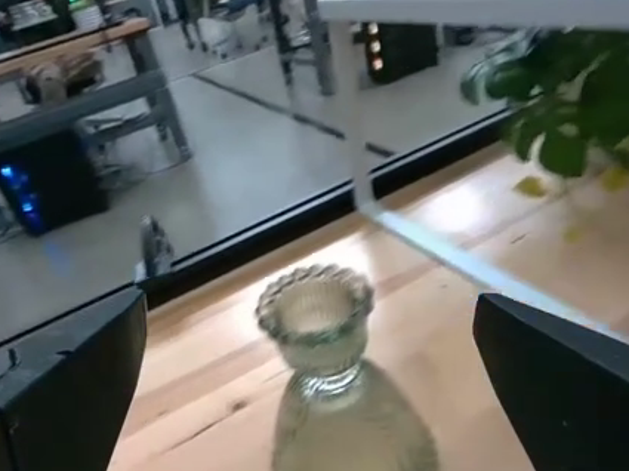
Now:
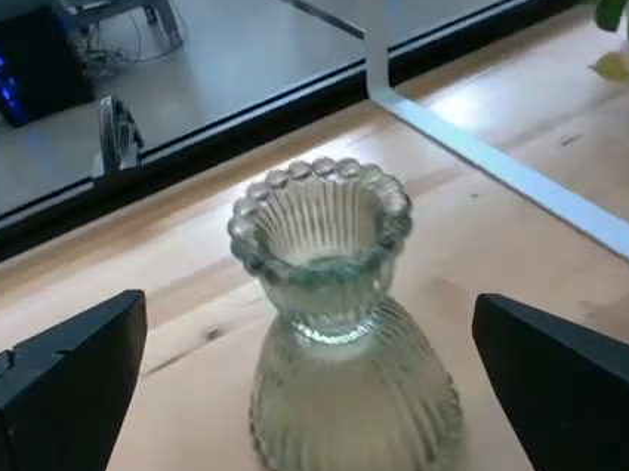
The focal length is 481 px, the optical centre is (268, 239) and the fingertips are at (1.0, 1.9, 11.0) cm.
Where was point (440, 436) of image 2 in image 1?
out of view
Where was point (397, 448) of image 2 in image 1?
out of view
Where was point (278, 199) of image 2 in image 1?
[288, 292]
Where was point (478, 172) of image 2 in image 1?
[446, 267]
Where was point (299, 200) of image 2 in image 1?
[302, 293]
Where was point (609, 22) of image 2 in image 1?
[523, 153]
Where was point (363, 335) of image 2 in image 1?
[354, 385]
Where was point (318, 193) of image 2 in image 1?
[314, 288]
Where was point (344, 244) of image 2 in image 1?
[331, 320]
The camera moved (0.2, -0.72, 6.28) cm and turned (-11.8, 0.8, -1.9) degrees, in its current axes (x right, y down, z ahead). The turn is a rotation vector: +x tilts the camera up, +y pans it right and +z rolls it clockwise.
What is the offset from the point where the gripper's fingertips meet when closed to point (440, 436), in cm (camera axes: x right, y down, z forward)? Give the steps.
In image 1: out of view, so can't triangulate
Depth ≈ 15.5 cm
Right of the camera = (x − centre x) × depth / focal length = (440 − 268) × 15.5 / 481 = 5.5 cm
Down from the camera = (y − centre y) × depth / focal length = (436 − 239) × 15.5 / 481 = 6.3 cm
Offset = (right, down, depth) − fingertips = (5.5, 6.3, 15.5) − (1.0, 1.9, 11.0) = (4.5, 4.4, 4.5) cm
Between the fingers? no
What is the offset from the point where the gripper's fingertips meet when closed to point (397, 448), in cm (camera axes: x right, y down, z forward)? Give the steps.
In image 1: out of view, so can't triangulate
Depth ≈ 15.1 cm
Right of the camera = (x − centre x) × depth / focal length = (397 − 268) × 15.1 / 481 = 4.0 cm
Down from the camera = (y − centre y) × depth / focal length = (448 − 239) × 15.1 / 481 = 6.6 cm
Offset = (right, down, depth) − fingertips = (4.0, 6.6, 15.1) − (1.0, 1.9, 11.0) = (3.0, 4.7, 4.1) cm
Between the fingers? no
